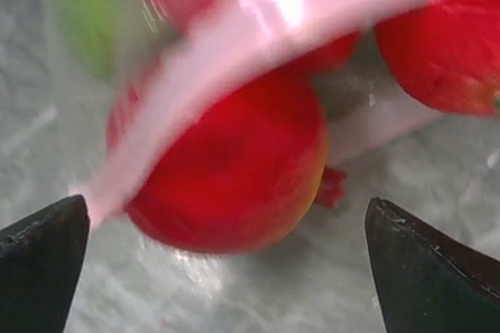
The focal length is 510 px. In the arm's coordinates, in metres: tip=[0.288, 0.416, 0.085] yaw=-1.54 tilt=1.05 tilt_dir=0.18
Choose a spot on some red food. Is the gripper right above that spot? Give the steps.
Red food: pixel (474, 33)
Going straight down, the gripper lands at: (274, 218)
Error right in the picture ≈ 0.072 m
Error up in the picture ≈ 0.050 m
Picture right, in the arm's axes = (cos(yaw), sin(yaw)) = (cos(-1.54), sin(-1.54)) = (0.031, -1.000)
Picture up, in the arm's axes = (-sin(yaw), cos(yaw)) = (1.000, 0.031)
Move = error right · picture right + error up · picture up = 0.072 · (0.031, -1.000) + 0.050 · (1.000, 0.031) = (0.052, -0.070) m
New position = tip + move = (0.288, 0.416) + (0.052, -0.070) = (0.340, 0.346) m
Distance to move = √(0.052² + (-0.070)²) = 0.087 m
Lined up (within 0.02 m)? 0.087 ≥ 0.02, so no
